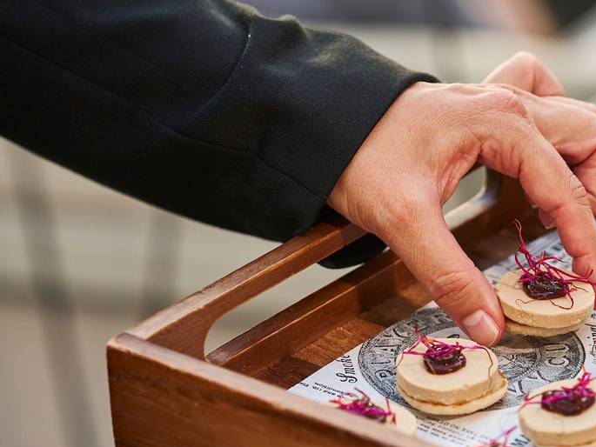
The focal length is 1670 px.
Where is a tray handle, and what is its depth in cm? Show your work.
Location: (285, 265)
Edges: (136, 335), (508, 178)
Size in the image = sqrt((508 - 136)^2 + (335 - 178)^2) = 404 px
True size: about 13.5 cm
Distance from the camera = focal length * true size / size in the image = 1670 * 13.5 / 404 = 55.8 cm
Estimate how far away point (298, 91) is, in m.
0.580
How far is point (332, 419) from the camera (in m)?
0.474
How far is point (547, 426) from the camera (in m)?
0.515
